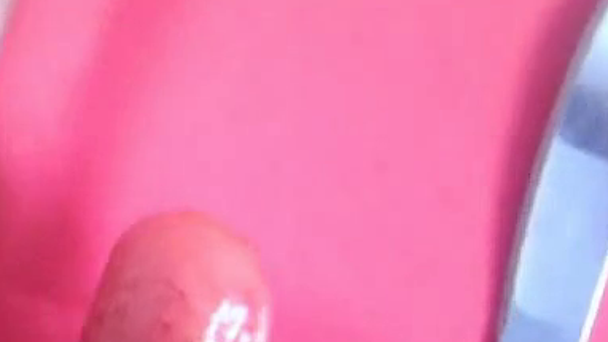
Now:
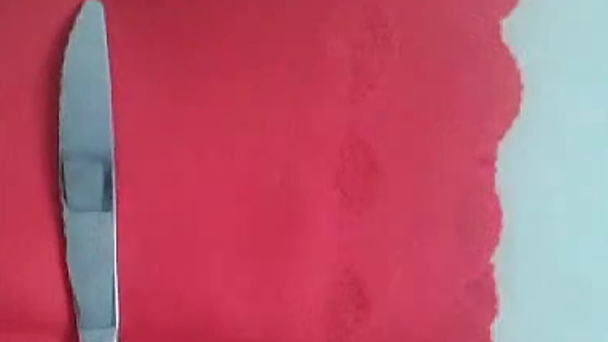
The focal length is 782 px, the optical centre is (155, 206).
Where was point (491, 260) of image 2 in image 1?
out of view
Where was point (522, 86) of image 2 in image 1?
out of view
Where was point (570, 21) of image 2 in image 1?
out of view
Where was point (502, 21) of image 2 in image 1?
out of view
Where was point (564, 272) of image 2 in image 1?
out of view
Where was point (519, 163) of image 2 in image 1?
out of view
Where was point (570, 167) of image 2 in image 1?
out of view
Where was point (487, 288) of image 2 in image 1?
out of view
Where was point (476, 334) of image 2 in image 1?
out of view
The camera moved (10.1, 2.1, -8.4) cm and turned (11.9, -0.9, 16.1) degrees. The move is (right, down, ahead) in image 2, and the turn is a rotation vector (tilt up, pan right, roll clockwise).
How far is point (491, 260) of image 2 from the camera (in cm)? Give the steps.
Match in image 1: out of view, so can't triangulate
Depth ~ 21.7 cm
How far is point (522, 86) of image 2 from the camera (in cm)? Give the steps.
Match in image 1: out of view, so can't triangulate
Depth ~ 22.0 cm
